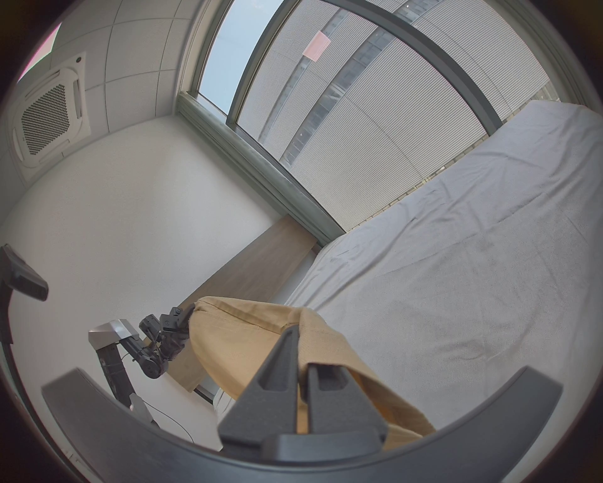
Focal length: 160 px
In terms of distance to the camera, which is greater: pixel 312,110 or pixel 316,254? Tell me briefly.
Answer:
It's pixel 316,254.
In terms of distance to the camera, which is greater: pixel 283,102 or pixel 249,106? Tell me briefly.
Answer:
It's pixel 249,106.
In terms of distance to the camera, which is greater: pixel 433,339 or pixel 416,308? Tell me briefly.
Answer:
It's pixel 416,308.
